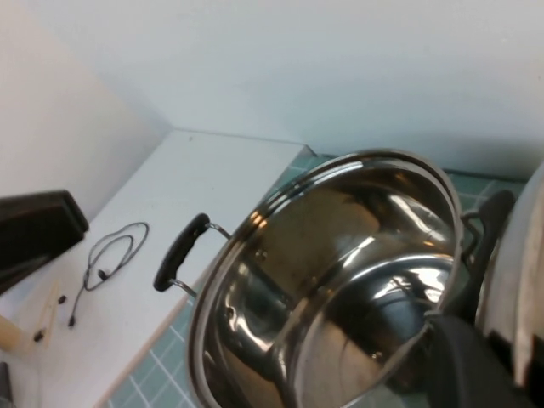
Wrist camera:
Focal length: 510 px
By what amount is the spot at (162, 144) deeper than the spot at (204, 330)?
75.9 centimeters
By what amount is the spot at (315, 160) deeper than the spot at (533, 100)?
32.3 centimeters
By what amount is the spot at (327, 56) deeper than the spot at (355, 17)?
7.2 centimeters
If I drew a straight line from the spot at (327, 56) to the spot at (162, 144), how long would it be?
74.8 centimeters
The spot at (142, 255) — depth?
88.2 centimeters
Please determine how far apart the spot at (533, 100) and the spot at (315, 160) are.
34.9 centimeters
